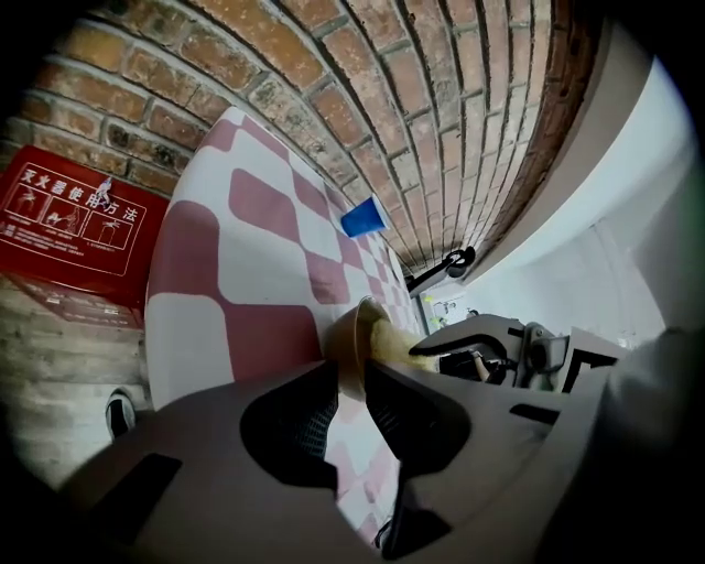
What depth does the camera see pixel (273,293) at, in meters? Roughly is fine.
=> 0.13
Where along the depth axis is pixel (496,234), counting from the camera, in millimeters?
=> 870
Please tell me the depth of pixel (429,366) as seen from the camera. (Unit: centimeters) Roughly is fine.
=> 17
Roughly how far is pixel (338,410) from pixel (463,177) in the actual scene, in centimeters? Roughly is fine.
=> 59
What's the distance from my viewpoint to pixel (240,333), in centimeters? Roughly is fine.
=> 10
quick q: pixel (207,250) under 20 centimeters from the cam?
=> yes
